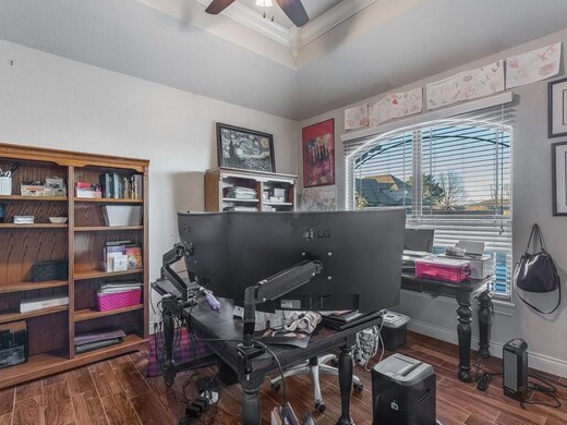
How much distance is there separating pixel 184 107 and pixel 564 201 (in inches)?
134

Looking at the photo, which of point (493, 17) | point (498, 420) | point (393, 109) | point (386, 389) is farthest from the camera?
point (393, 109)

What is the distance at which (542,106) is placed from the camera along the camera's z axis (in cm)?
220

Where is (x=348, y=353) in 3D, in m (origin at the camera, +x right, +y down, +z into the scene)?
(0.30, 0.65, 1.37)

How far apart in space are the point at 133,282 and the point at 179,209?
86cm

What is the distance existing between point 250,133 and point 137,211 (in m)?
1.67

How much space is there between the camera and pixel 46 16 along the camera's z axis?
6.94 feet

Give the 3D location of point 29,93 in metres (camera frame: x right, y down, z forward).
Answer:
(-2.00, -0.94, 2.33)

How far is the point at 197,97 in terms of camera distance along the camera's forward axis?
3.27m

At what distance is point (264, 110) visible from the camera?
150 inches

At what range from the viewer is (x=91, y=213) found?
8.61ft

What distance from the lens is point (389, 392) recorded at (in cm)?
136

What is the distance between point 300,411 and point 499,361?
171 centimetres

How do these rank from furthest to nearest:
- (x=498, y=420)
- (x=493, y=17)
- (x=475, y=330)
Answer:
(x=475, y=330) → (x=493, y=17) → (x=498, y=420)

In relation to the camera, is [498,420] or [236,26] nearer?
[498,420]

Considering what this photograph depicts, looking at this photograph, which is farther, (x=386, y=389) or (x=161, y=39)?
(x=161, y=39)

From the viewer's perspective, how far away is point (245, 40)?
2.83 meters

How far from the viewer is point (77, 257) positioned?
8.37 feet

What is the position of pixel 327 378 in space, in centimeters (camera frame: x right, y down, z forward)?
(31, 119, 214)

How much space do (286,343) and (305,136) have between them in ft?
11.1

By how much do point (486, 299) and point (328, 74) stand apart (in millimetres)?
2544

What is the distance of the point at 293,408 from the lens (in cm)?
179
